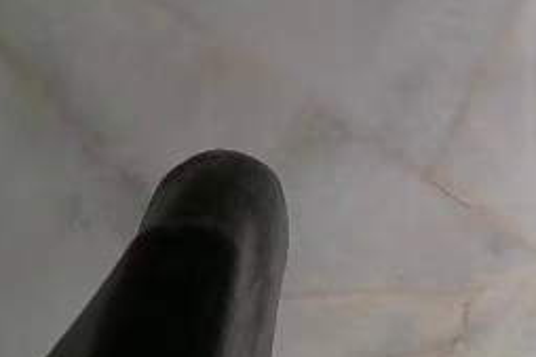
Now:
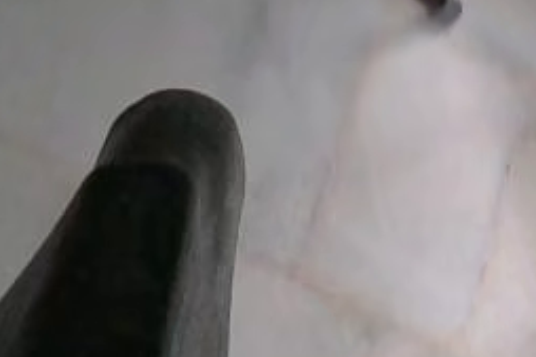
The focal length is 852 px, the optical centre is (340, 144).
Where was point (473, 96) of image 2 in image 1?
out of view
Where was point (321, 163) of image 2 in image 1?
[475, 64]
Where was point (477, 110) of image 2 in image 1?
out of view
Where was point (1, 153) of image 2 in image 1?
[150, 12]
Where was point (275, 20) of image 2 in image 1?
out of view
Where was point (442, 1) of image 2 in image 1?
out of view
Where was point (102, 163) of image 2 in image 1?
on the gripper
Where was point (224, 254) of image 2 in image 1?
on the gripper
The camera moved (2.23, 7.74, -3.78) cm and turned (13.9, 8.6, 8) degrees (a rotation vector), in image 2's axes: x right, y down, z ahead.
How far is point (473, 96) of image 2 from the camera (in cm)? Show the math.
In image 1: out of view, so can't triangulate
Depth ≈ 76.5 cm
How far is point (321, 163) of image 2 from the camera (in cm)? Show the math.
In image 1: (475, 64)
Lens distortion: small
Corrected for the turn = (475, 64) rotated by (-13.9, -8.6, -8) degrees = (348, 262)
Disparity in y = 262 - 163 = 99 px
Pixels from centre = 262 - 144 = 118 px
Depth = (focal length × move down - pixels from centre × move ahead) / disparity = (852 × 7.74 - 118 × (-3.78)) / 99 = (6594.48 - (-446.04)) / 99 = 7040.52 / 99 = 71.1 cm
